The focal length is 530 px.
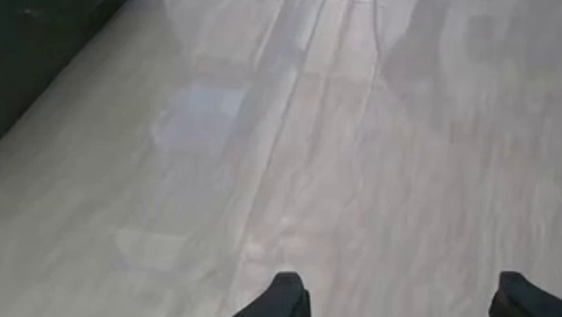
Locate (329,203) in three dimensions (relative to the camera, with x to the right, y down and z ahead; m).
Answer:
(0.020, 0.018, 0.210)

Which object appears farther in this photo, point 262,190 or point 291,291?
point 262,190

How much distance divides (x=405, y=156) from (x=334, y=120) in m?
0.038

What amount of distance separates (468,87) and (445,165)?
0.183 ft

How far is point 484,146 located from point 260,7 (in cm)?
15.1

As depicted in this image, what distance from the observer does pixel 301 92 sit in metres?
0.257

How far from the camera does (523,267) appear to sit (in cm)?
18.4

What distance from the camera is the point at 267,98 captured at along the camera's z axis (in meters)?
0.255

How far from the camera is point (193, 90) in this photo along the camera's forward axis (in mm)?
261

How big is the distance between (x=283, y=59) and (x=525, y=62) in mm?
125

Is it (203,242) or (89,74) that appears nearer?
(203,242)

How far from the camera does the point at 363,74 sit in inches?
10.43

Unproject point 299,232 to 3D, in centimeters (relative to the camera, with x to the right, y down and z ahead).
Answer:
(0.8, 2.8, 20.1)

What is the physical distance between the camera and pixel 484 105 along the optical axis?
0.808 feet

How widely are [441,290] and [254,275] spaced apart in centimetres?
6.7

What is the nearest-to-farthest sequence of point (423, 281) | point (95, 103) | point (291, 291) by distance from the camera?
point (291, 291) < point (423, 281) < point (95, 103)

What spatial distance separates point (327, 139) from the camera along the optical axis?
0.234m

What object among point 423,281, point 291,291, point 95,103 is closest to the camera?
point 291,291

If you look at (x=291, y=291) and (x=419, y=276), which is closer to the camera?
(x=291, y=291)

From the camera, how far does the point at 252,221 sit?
0.206 metres

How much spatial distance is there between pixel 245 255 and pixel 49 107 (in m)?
0.124

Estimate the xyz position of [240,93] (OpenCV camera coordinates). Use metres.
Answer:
(-0.018, -0.030, 0.258)

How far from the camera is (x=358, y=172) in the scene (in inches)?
8.68
